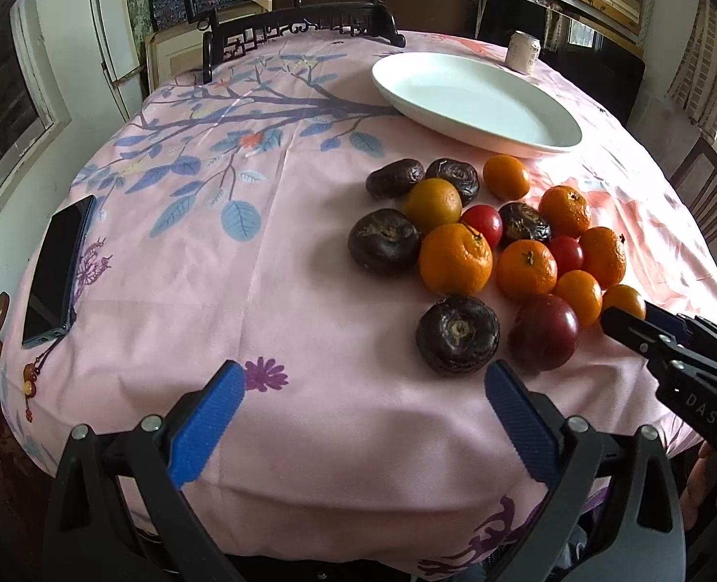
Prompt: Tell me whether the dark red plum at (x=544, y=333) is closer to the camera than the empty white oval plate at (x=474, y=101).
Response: yes

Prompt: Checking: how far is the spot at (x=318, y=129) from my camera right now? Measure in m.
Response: 0.249 meters

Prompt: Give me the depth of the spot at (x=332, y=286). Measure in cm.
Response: 16.6 centimeters

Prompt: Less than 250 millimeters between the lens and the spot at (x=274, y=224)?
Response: yes

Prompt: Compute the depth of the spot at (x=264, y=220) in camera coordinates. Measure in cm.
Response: 19.0 centimeters

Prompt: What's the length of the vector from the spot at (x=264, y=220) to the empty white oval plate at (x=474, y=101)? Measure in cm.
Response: 28.9 centimeters

